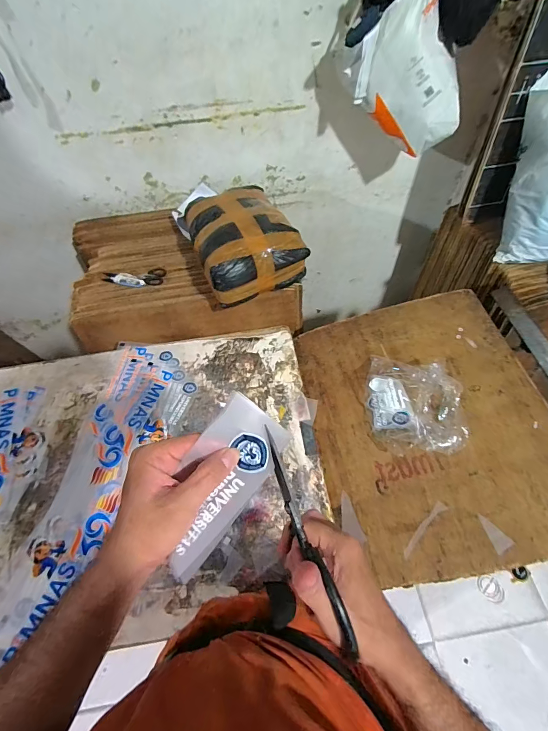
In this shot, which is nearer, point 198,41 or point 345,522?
point 345,522

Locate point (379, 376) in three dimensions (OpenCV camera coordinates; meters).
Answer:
(0.235, 0.025, 0.759)

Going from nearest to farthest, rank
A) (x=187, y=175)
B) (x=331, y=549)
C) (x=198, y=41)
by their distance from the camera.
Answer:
(x=331, y=549) < (x=198, y=41) < (x=187, y=175)

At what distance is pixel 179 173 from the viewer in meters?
1.04

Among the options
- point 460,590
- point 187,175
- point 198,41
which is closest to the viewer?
point 198,41

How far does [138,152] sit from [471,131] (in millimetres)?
992

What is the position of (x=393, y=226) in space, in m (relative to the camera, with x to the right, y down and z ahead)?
(0.460, -0.533, 1.310)

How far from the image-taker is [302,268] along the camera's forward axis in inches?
33.24

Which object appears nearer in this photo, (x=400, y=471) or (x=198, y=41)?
(x=400, y=471)

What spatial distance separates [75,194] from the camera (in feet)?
3.45

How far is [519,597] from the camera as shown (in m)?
1.18

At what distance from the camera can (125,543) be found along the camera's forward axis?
25.6 cm

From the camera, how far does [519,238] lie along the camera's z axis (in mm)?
849

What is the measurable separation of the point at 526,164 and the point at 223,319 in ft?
2.72

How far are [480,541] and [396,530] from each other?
13.7 cm

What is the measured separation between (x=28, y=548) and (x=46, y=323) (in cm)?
108.2

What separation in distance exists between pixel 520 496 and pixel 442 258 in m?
0.82

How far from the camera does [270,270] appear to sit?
31.16 inches

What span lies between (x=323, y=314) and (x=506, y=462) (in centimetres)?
116.0

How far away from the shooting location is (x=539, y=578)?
47.25 inches

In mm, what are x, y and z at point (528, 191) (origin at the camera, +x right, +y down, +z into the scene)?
(602, -412, 807)

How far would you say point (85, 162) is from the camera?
0.98 meters
